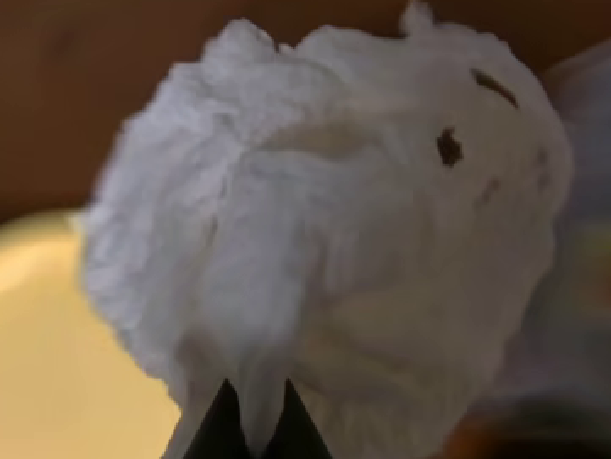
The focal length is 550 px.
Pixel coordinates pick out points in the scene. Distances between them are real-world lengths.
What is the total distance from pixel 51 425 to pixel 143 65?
0.195 meters

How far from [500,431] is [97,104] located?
0.849ft

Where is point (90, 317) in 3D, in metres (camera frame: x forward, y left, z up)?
(0.261, 0.106, -0.043)

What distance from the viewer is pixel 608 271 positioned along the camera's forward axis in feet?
0.830

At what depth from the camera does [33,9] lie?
1.018 ft

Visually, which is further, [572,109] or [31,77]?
[31,77]

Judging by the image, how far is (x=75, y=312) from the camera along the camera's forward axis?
26.2cm

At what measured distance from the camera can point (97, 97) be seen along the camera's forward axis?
0.296m

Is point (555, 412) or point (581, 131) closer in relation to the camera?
point (555, 412)

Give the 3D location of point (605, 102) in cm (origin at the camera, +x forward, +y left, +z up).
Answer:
(27.6, -14.2, 6.1)

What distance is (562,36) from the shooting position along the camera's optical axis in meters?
0.294

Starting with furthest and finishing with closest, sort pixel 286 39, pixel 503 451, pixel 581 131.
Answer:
1. pixel 286 39
2. pixel 581 131
3. pixel 503 451

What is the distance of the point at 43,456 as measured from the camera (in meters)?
0.249

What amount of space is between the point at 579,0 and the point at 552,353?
181mm

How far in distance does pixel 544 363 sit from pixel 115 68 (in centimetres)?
26.2

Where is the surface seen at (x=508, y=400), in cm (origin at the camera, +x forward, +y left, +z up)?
(25.1, -8.8, -7.5)

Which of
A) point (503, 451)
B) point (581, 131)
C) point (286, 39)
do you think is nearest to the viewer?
point (503, 451)

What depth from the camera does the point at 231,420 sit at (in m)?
0.077

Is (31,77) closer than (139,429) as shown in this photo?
No

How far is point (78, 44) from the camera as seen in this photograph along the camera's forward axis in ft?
0.996

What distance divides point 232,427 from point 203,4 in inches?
11.09

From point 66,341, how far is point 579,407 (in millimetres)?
235

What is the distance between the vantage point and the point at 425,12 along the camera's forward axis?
29.8 cm
